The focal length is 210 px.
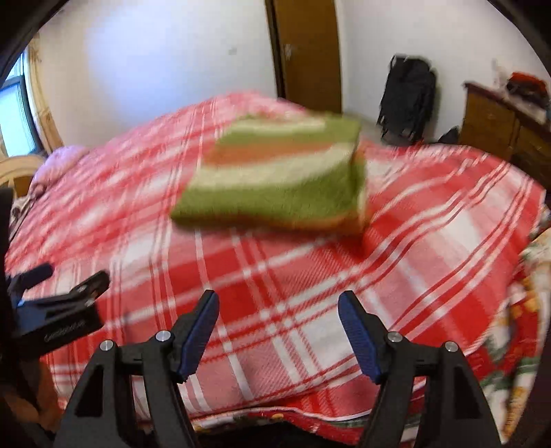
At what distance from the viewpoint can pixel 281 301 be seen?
163 mm

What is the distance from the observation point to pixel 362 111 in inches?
83.12

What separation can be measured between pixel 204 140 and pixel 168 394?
523mm

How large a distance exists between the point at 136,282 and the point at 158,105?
2.37m

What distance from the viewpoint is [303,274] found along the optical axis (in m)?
0.18

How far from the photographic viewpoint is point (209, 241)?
0.701ft

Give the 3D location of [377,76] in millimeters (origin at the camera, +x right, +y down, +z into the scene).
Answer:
(1064, -1705, 1580)

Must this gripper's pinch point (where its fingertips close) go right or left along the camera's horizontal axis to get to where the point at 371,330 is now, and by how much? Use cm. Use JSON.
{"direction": "right", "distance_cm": 3.9}

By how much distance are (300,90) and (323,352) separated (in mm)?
2588

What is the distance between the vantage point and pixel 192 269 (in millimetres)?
191

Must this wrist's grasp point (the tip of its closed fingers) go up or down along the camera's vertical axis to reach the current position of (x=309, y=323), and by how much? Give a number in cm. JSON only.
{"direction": "down", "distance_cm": 2.8}

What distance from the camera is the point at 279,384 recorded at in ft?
0.39

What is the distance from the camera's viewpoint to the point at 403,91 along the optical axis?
49.06 inches

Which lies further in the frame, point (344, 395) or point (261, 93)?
point (261, 93)

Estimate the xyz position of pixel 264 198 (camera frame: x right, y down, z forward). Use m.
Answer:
(-0.013, -0.039, 0.214)

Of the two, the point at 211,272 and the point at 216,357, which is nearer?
the point at 216,357

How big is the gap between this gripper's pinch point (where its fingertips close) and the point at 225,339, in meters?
0.06

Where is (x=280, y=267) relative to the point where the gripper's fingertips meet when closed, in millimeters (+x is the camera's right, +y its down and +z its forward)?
(1, -9, 55)

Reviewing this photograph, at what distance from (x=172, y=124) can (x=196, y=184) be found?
0.71 metres

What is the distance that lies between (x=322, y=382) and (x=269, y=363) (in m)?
0.04

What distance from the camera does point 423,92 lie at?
106.6cm

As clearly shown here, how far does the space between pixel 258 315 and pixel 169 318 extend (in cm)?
7.8

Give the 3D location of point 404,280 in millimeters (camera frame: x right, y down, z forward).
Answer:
(102, 35, 147)

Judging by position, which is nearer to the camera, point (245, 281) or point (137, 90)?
point (245, 281)

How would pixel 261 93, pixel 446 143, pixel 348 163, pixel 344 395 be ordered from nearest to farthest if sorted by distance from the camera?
pixel 344 395 → pixel 348 163 → pixel 446 143 → pixel 261 93

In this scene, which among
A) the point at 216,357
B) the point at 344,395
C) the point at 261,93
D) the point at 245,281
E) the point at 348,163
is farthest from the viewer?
the point at 261,93

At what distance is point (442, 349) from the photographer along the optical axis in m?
0.06
